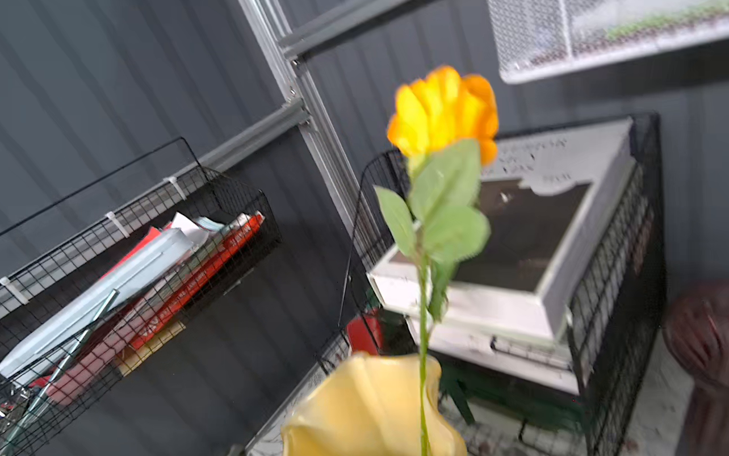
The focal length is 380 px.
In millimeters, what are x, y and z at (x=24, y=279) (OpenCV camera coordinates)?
(-395, 57, 450)

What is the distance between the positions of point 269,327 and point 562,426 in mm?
504

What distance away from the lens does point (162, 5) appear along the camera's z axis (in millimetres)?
565

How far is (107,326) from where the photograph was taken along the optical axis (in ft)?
1.26

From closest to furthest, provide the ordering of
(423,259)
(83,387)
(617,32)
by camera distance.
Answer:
1. (423,259)
2. (617,32)
3. (83,387)

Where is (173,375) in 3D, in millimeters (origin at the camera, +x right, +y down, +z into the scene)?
(-289, 209, 574)

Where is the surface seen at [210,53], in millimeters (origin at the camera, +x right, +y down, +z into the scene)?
(-238, -251, 611)

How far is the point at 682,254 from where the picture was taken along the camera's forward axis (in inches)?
17.78

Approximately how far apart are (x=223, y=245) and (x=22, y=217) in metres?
0.24

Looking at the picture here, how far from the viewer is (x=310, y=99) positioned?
703 millimetres

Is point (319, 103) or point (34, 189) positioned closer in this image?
point (34, 189)

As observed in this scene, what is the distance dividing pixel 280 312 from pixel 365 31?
1.510ft

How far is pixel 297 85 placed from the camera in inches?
27.01

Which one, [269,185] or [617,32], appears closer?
[617,32]

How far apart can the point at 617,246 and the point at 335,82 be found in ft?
1.65

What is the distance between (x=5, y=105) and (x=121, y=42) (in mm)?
154

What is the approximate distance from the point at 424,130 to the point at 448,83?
0.03 meters

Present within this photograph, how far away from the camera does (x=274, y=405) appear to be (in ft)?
2.29

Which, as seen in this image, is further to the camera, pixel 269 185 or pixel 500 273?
pixel 269 185

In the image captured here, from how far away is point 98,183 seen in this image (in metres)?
0.51

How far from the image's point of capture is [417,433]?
0.984 ft

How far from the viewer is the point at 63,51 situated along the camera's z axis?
1.611ft

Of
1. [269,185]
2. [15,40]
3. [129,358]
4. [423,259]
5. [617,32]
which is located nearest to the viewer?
[423,259]
